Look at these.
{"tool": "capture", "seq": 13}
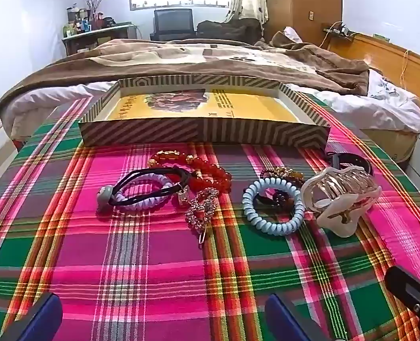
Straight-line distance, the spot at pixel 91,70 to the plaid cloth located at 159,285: 36.9 inches.
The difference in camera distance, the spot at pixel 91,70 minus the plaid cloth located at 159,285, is 27.1 inches.
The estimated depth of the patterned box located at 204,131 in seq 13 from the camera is 11.5 inches.
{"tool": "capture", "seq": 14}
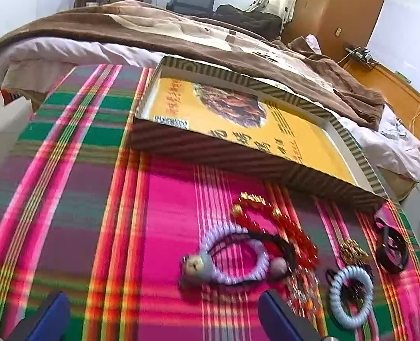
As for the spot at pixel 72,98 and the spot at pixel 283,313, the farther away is the spot at pixel 72,98.
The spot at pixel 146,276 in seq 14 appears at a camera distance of 5.3 inches.
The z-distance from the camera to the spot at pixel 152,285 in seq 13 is 5.5 inches.
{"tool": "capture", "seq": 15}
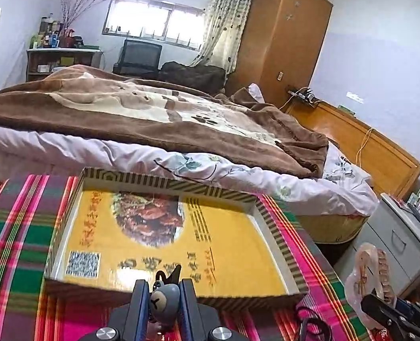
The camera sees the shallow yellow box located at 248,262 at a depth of 13.5 inches.
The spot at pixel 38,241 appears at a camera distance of 9.5 inches.
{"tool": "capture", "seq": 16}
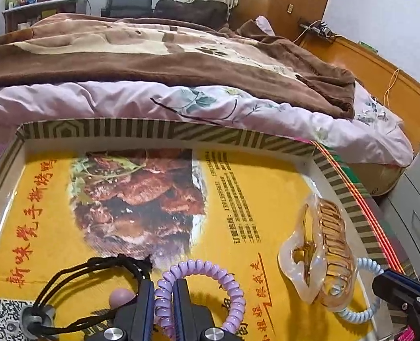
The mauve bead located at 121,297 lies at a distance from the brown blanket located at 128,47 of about 32.4 inches.
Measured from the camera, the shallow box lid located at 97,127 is 8.3 inches away.
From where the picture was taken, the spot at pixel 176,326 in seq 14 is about 4.6 inches away.
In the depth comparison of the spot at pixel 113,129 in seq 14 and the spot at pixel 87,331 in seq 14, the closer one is the spot at pixel 87,331 in seq 14.
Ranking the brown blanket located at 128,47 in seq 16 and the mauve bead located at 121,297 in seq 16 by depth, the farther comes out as the brown blanket.
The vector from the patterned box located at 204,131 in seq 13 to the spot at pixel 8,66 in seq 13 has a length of 72.5 inches.
